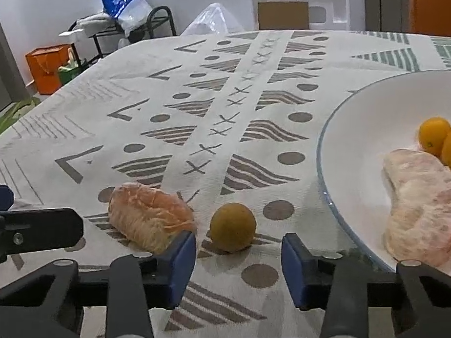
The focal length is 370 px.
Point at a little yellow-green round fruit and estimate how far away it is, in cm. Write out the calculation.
Position in the image: (233, 225)
Edges: (232, 203), (232, 251)
Apparent size = 251 − 203 = 48 px
Actual size ≈ 2.6 cm
Distance from the camera = focal length × actual size / apparent size = 370 × 2.6 / 48 = 20.0 cm
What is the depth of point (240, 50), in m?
0.430
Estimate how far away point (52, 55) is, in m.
2.127
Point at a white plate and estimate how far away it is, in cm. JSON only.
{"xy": [379, 119], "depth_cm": 23.1}
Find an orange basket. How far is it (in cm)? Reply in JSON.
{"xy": [44, 62], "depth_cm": 220.6}
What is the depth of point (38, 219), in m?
0.142
